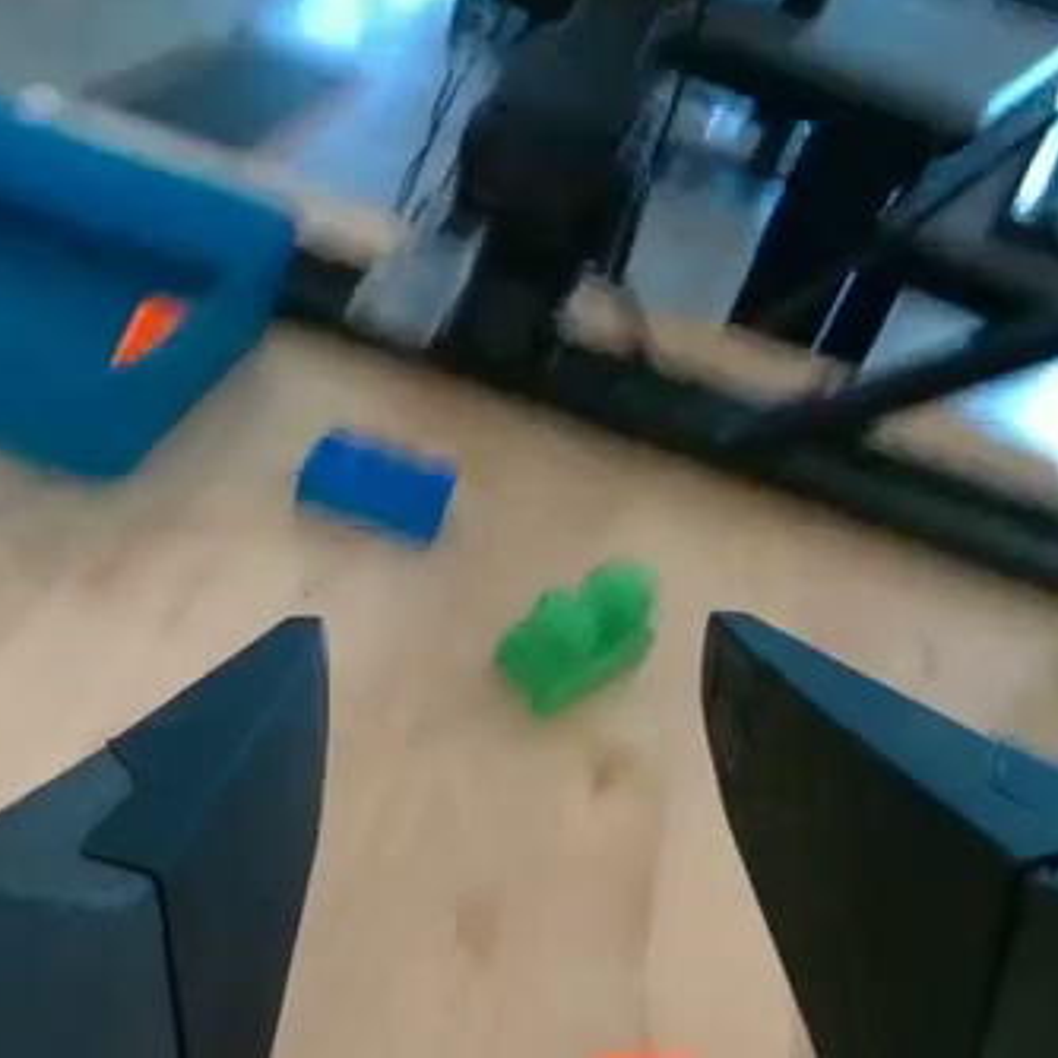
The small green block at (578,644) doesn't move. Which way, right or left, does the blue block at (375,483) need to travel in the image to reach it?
right
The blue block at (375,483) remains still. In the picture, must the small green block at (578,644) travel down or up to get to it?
up
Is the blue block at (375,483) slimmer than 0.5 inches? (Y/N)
N
